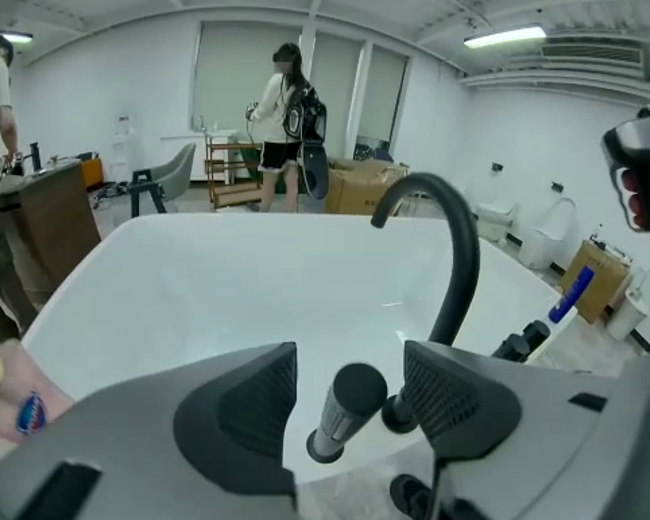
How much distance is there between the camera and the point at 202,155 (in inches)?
95.65

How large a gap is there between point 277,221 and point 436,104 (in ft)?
13.604

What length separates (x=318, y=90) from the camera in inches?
108.72

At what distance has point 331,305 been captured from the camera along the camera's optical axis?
1.995ft

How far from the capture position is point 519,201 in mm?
2287

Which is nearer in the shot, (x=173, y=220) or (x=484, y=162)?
(x=173, y=220)

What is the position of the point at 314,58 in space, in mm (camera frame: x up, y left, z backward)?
(3236, 259, -2415)

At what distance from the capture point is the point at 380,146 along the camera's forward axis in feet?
11.178

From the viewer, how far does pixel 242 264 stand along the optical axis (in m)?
0.608

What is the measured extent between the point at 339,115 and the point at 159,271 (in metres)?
3.666

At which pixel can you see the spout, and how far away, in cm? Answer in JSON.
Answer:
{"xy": [463, 260], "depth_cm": 14.9}

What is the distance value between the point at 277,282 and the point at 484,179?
409.4cm

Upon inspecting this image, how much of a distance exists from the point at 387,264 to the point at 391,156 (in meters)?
3.488

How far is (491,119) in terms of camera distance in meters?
2.467

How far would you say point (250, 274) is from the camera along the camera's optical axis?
599 mm

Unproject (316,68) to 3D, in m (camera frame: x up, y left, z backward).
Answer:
(3.117, 0.230, -2.520)

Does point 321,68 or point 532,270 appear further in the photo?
point 321,68

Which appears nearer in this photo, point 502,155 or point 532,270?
point 532,270
